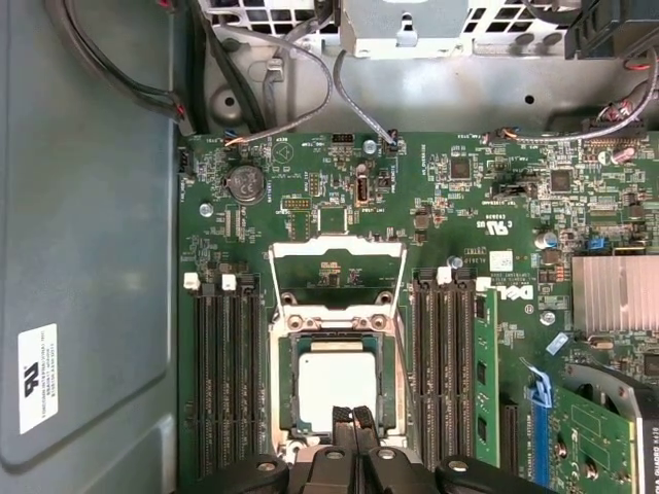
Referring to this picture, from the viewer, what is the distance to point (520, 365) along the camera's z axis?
9.08 inches

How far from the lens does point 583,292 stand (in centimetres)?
22.0

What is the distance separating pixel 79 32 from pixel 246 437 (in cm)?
20.6

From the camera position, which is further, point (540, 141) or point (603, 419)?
point (540, 141)

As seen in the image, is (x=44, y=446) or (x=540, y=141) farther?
(x=540, y=141)

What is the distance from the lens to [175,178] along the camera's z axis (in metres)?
0.232

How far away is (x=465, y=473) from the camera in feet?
0.316

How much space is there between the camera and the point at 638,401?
6.41 inches

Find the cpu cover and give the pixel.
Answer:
(335, 245)

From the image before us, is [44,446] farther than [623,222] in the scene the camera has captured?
No

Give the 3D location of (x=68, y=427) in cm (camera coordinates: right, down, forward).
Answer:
(-9.0, 6.1, 13.9)

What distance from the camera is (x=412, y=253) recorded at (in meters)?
0.232

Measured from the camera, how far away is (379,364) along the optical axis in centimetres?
22.7

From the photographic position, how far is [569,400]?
198mm

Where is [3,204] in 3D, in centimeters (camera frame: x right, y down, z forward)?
(-9.1, -1.3, 11.3)

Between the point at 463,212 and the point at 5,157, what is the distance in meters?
0.207

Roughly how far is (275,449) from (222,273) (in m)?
0.103

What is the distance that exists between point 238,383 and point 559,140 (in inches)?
9.04
